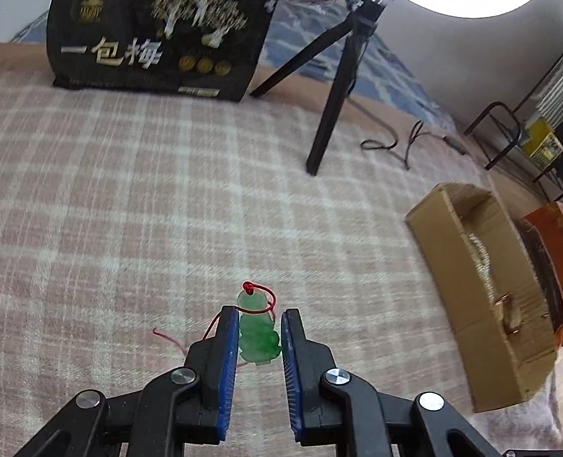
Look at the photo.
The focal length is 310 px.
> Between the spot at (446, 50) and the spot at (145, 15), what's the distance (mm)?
1860 millimeters
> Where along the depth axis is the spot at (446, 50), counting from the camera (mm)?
1439 millimeters
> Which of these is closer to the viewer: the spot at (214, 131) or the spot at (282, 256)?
The spot at (282, 256)
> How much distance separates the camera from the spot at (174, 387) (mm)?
70 millimeters
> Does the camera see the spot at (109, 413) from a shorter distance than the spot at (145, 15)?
Yes
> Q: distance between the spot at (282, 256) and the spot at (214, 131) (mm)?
149 millimeters
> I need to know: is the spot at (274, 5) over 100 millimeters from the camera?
Yes
